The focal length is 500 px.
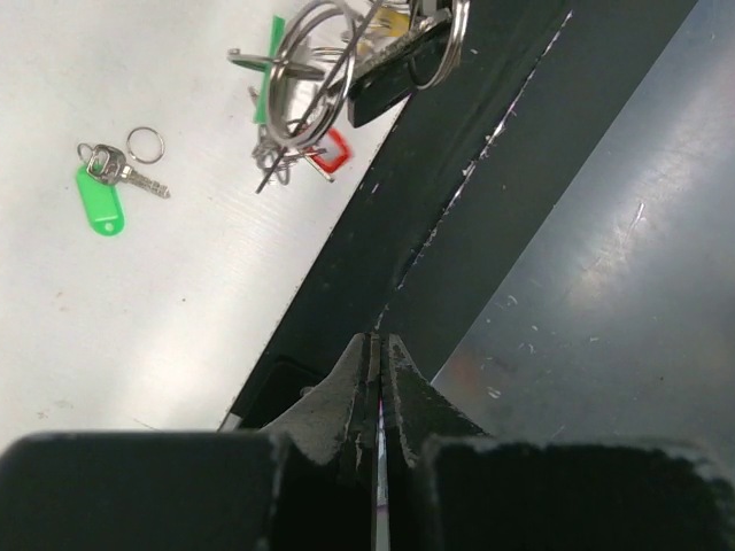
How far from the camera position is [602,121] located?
33.6 centimetres

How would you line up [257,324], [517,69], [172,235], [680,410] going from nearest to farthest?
[517,69]
[172,235]
[257,324]
[680,410]

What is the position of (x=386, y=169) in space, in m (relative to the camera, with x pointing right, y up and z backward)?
(0.013, 0.073, -0.344)

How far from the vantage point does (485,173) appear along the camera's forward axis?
1.135 ft

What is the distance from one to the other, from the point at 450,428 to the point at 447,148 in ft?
0.945

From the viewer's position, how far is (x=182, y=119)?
327mm

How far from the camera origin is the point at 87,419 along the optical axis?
39.5 centimetres

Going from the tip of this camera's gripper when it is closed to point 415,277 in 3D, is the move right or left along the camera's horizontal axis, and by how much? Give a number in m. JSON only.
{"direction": "right", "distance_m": 0.031}

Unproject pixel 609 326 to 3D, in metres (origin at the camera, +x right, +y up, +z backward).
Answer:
(0.192, -0.041, -0.387)

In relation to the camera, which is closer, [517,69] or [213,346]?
[517,69]

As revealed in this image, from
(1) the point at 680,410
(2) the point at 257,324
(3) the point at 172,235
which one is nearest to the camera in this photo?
(3) the point at 172,235

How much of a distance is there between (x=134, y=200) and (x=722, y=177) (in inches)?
16.48

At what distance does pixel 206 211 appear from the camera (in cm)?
34.7

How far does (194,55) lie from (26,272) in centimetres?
19.3

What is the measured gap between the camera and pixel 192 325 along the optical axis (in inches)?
14.67

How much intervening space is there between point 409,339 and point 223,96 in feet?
0.703

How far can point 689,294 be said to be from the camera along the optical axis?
0.381m

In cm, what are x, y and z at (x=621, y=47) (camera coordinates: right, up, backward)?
(16.8, 15.0, -32.1)

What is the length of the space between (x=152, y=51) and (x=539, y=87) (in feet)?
0.817

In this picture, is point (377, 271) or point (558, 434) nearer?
point (377, 271)

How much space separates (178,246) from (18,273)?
0.114 meters

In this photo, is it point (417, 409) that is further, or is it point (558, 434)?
point (558, 434)

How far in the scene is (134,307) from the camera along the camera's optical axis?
366mm

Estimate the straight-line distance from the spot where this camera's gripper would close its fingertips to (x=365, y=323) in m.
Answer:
0.230

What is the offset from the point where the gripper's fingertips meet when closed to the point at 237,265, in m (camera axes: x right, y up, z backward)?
(-0.097, 0.026, -0.211)

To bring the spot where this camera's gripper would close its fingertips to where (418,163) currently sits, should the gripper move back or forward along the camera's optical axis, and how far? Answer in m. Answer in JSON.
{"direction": "forward", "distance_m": 0.194}

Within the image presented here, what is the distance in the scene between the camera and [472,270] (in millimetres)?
368
